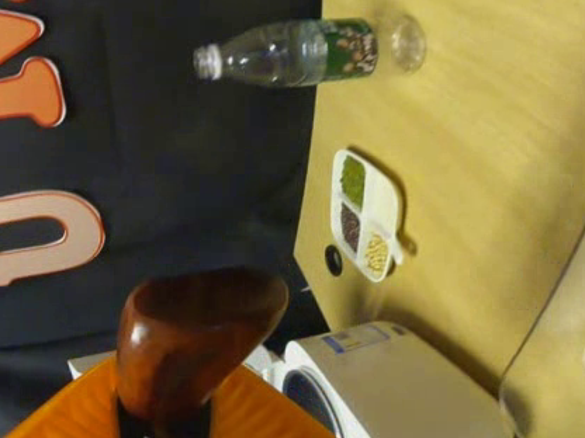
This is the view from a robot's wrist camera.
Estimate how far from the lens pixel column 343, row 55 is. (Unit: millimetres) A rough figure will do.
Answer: About 372 mm
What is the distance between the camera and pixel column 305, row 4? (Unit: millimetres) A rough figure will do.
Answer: About 589 mm
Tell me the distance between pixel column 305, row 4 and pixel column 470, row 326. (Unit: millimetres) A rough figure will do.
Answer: About 526 mm
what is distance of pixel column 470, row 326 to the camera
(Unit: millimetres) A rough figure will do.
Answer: About 457 mm
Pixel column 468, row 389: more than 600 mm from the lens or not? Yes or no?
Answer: No
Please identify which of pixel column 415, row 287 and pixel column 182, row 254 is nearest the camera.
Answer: Pixel column 415, row 287
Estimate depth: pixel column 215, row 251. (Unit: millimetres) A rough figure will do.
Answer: About 913 mm
